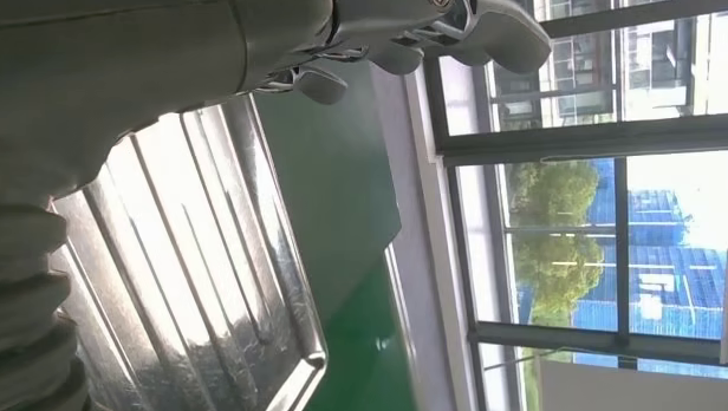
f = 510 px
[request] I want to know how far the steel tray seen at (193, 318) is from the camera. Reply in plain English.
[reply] Relative to the camera, the steel tray seen at (193, 318) sits at a depth of 0.302 m.
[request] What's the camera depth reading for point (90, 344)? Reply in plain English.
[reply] The camera sees point (90, 344) at a depth of 0.239 m.
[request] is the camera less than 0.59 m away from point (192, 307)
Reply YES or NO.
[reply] YES.
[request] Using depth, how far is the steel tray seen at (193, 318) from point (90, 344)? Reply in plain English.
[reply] From the steel tray seen at (193, 318) to point (90, 344) it is 0.070 m.
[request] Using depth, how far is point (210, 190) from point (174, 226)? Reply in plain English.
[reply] Straight-line distance, point (210, 190) to point (174, 226): 0.037 m.
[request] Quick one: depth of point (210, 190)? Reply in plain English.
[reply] Seen from the camera, point (210, 190) lies at a depth of 0.314 m.
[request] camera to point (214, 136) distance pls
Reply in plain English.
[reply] The camera sees point (214, 136) at a depth of 0.317 m.
